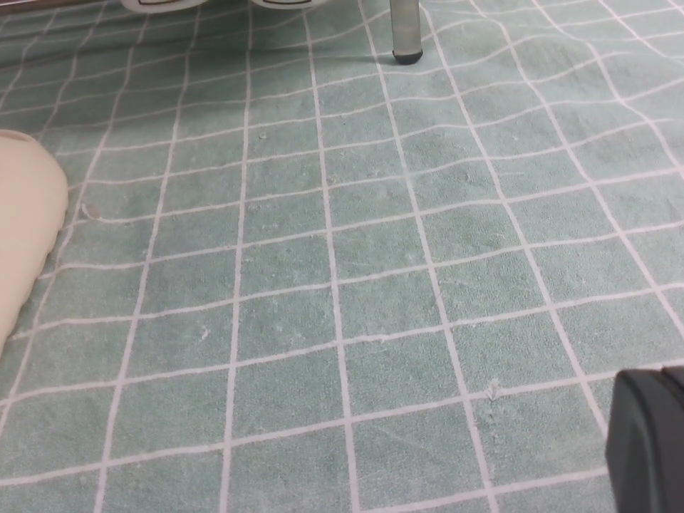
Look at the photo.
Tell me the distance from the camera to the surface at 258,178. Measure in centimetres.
about 39.9cm

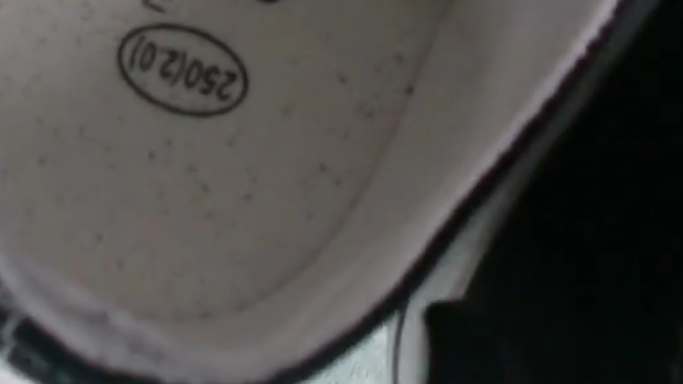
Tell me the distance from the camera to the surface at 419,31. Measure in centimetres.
about 16.2cm

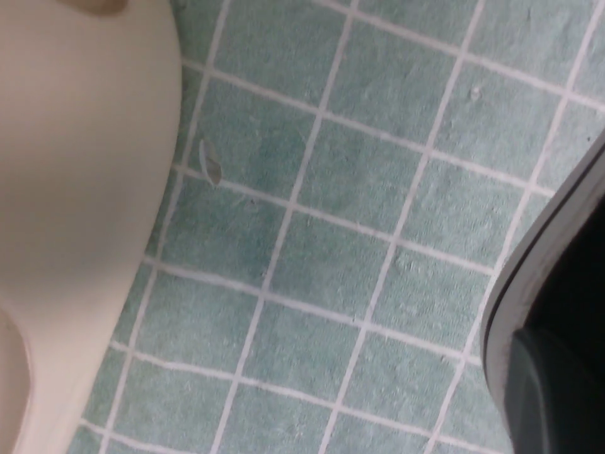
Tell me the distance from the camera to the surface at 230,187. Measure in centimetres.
about 24.3cm

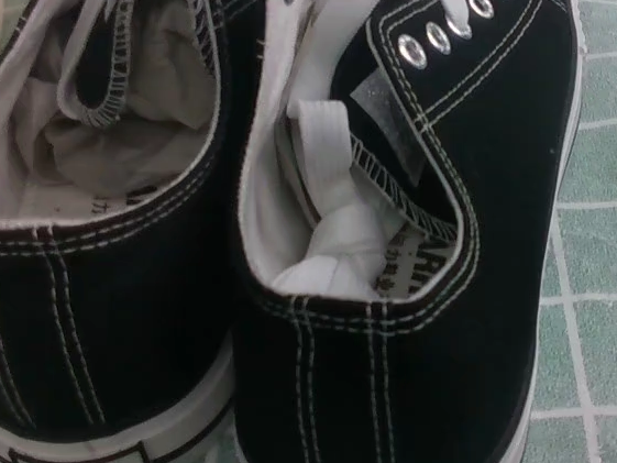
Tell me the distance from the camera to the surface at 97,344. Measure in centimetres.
about 22.1cm

